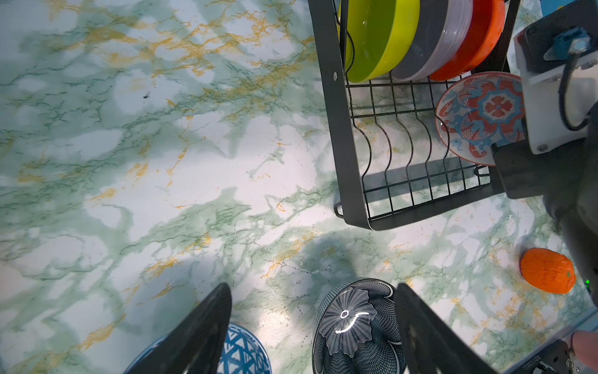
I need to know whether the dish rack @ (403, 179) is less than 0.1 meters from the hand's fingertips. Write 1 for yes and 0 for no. 0
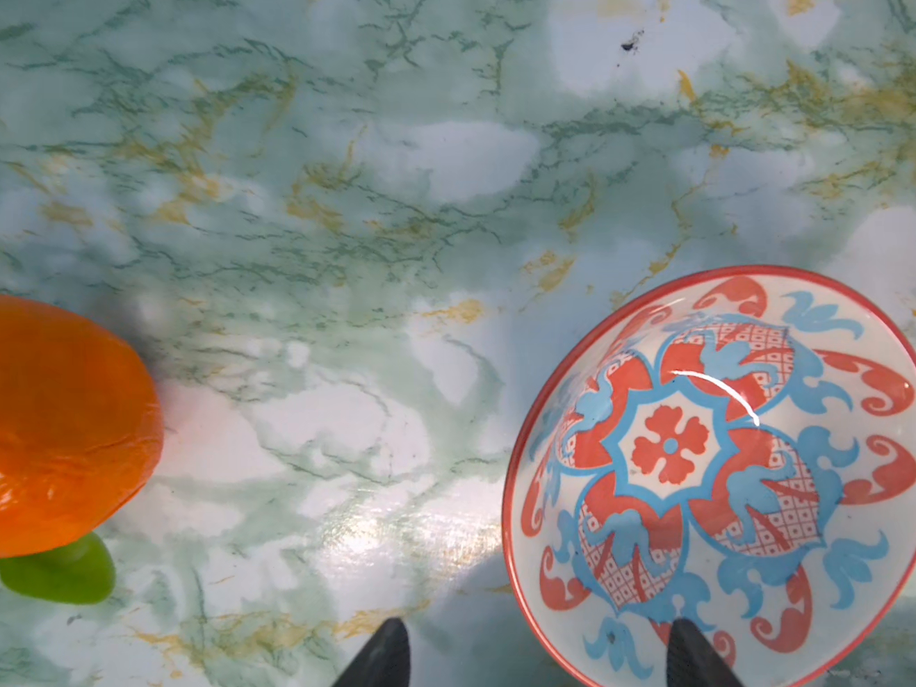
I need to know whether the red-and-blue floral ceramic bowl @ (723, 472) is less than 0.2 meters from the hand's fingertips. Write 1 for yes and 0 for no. 1
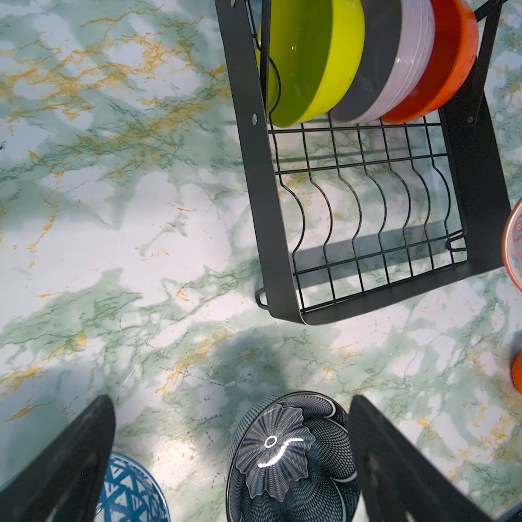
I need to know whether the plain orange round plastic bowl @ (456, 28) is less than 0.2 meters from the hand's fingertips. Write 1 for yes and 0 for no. 0
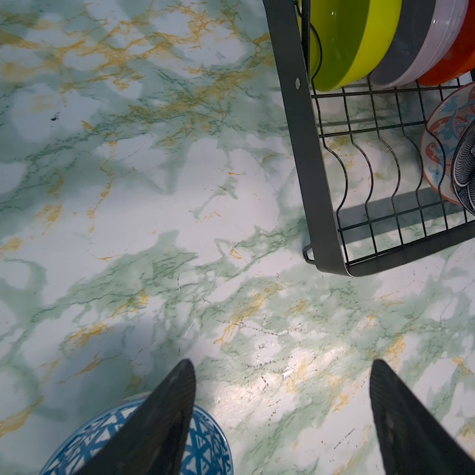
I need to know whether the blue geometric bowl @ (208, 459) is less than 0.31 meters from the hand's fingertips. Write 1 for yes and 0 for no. 1
